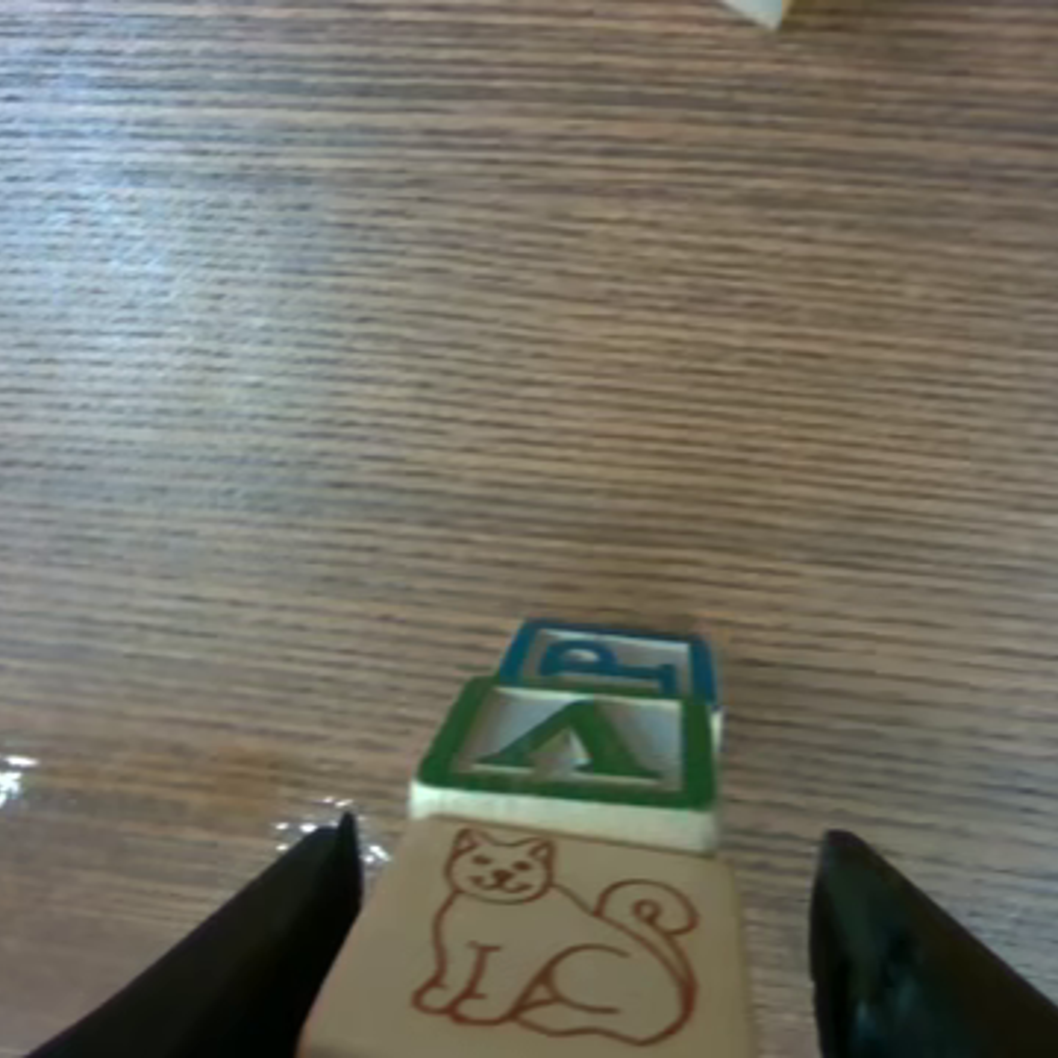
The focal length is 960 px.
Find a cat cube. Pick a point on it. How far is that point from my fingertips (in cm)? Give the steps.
Where the fingertips would meet: at (582, 876), depth ≈ 9.5 cm
Cat cube: at (545, 941), depth ≈ 7.6 cm
Forward = object depth − fingertip depth = 7.6 − 9.5 = -1.9 cm
Right of the fingertips ≈ -0.3 cm
Down from the fingertips ≈ -0.2 cm
Distance = √(forward² + right² + down²) = √((-1.9)² + (-0.3)² + (-0.2)²) = 1.9 cm
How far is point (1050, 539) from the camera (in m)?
0.138
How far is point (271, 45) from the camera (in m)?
0.135
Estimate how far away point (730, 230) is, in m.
0.134
